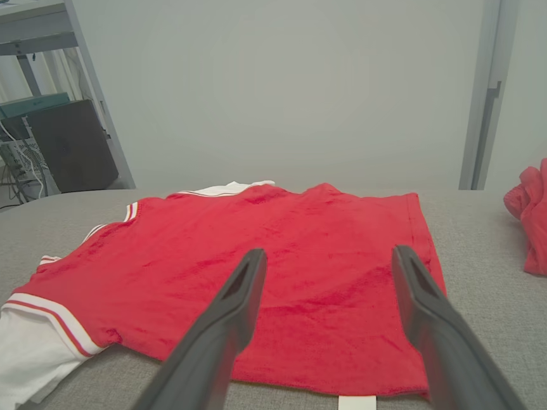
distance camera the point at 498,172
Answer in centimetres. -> I'd say 69.6 centimetres.
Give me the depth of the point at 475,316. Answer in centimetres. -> About 22.6 centimetres.
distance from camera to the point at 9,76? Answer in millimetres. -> That's 2310 millimetres.
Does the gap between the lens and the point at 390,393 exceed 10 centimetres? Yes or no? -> yes
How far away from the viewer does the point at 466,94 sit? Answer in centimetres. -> It's 65.7 centimetres away.
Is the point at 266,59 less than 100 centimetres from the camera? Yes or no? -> yes
